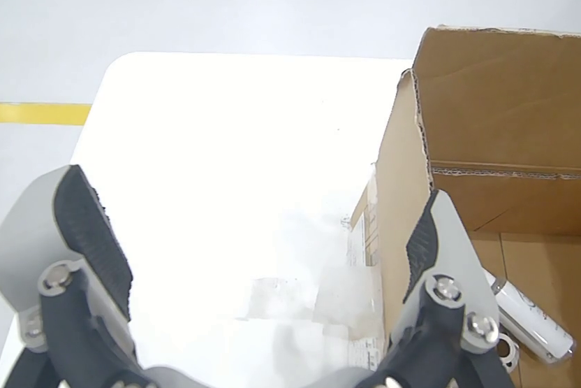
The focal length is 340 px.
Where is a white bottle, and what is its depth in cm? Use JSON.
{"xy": [532, 319], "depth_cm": 33.0}
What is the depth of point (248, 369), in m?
0.36
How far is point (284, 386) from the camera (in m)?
0.36
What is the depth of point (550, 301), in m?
0.36
